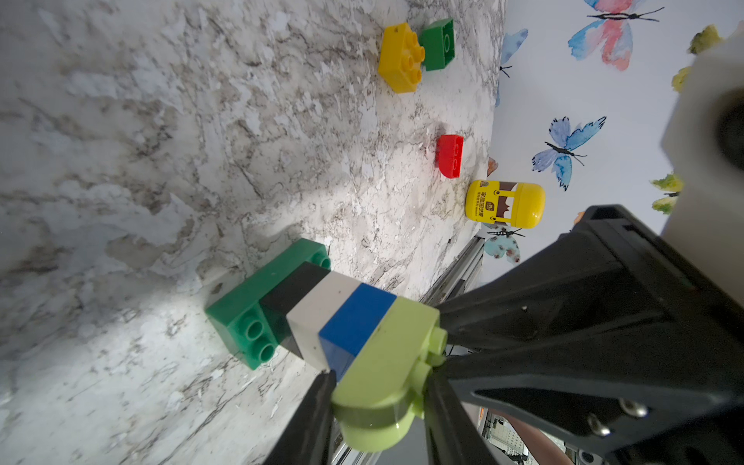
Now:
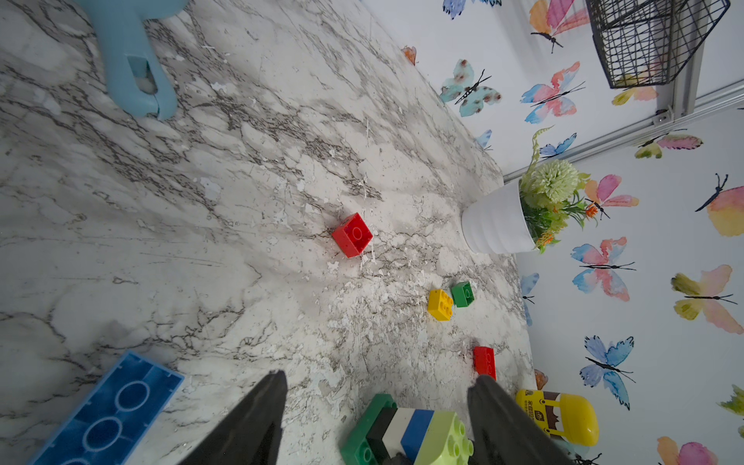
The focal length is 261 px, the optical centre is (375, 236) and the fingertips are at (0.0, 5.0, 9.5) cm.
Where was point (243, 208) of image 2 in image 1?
out of view
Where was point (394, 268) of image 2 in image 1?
out of view
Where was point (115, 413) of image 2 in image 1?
out of view
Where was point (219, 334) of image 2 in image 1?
out of view
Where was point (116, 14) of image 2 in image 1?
out of view
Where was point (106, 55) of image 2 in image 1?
out of view
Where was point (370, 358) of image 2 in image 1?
[260, 169]
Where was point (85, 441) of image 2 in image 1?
out of view
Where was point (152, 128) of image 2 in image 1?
out of view
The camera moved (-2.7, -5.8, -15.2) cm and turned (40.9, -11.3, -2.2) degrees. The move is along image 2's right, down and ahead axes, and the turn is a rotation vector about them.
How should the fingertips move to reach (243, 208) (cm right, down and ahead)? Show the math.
Same point in image 1: out of view, so can't triangulate
Depth ≈ 21.8 cm
Right of the camera ≈ -11.1 cm
Down from the camera ≈ -2.2 cm
Offset = (right, down, depth) - fingertips = (-11.1, -2.2, 21.8) - (0.0, 5.0, 9.5) = (-11.1, -7.2, 12.3) cm
Would closing now pinch that exact spot? no
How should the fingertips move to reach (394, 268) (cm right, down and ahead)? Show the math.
Same point in image 1: out of view, so can't triangulate
Depth ≈ 34.4 cm
Right of the camera ≈ 2.5 cm
Down from the camera ≈ 3.9 cm
Offset = (right, down, depth) - fingertips = (2.5, 3.9, 34.4) - (0.0, 5.0, 9.5) = (2.5, -1.1, 24.9) cm
Would closing now pinch that exact spot? no
